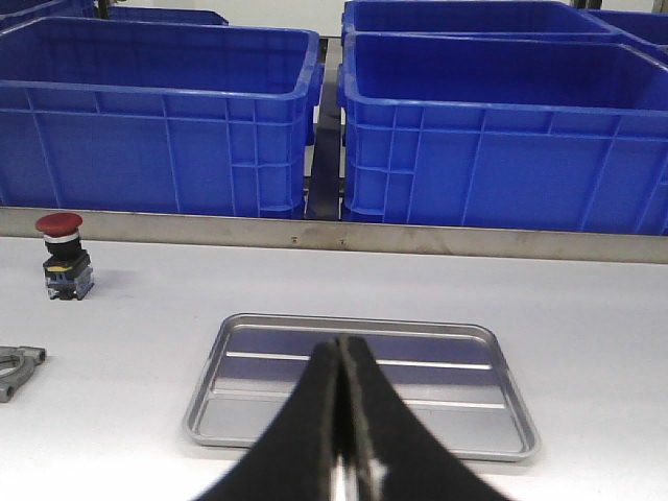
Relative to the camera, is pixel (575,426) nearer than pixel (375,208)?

Yes.

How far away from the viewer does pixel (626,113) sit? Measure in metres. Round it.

About 0.51 m.

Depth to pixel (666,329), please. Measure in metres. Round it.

I'd say 0.48 m.

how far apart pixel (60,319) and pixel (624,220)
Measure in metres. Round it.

Roughly 0.59 m.

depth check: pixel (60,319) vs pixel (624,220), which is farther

That's pixel (624,220).

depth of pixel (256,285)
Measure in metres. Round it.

Approximately 0.53 m.

